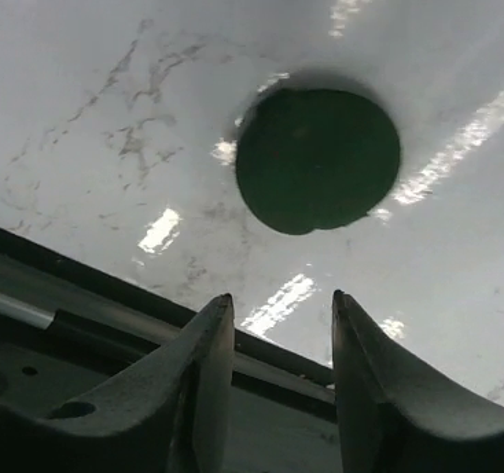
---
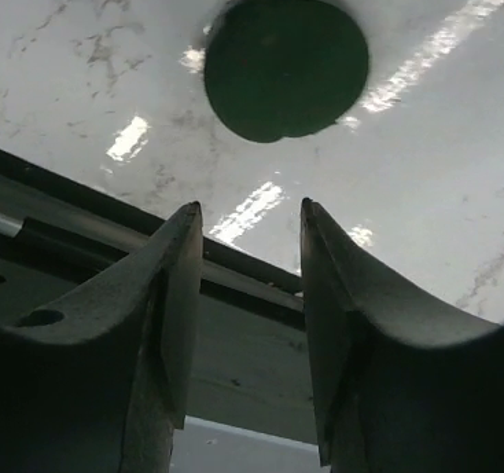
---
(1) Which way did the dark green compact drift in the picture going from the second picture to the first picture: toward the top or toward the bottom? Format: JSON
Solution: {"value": "toward the bottom"}
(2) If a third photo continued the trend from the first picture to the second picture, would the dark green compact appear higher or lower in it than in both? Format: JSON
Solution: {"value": "higher"}
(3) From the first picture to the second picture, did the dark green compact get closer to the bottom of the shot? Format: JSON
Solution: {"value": "no"}
